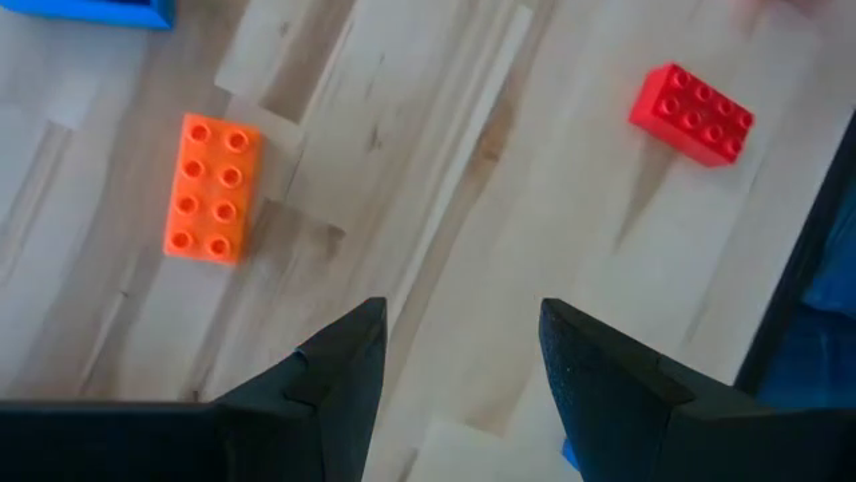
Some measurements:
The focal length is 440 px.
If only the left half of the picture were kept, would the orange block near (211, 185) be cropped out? no
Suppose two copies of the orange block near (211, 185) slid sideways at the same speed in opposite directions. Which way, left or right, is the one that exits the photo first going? left
